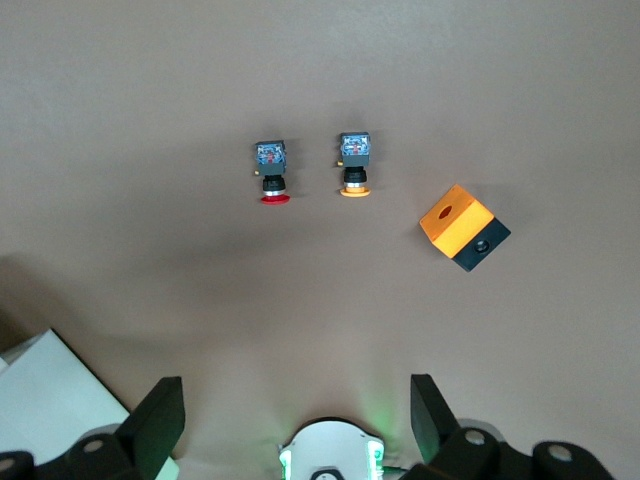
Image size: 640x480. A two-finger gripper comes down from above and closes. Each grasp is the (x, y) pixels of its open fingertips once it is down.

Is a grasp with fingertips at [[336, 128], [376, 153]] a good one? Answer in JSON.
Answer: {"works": true}

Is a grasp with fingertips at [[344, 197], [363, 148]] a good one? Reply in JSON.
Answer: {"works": false, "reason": "finger_hits_object"}

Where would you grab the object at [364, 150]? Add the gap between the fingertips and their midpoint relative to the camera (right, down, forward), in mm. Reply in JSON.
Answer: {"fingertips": [[331, 163], [374, 161]], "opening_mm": 55, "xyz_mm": [39, -100, 493]}

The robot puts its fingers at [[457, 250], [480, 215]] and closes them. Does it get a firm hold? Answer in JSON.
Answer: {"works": false, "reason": "too_narrow"}

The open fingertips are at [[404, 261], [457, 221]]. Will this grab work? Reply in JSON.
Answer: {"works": false, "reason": "finger_hits_object"}

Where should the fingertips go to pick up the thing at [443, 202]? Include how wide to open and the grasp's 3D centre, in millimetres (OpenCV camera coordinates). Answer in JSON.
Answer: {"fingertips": [[449, 262], [489, 202]], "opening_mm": 90, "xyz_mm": [186, -10, 489]}

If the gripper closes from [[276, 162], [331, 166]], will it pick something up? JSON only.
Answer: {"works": false, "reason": "finger_hits_object"}

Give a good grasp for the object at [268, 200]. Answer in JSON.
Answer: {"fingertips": [[249, 172], [294, 169]]}

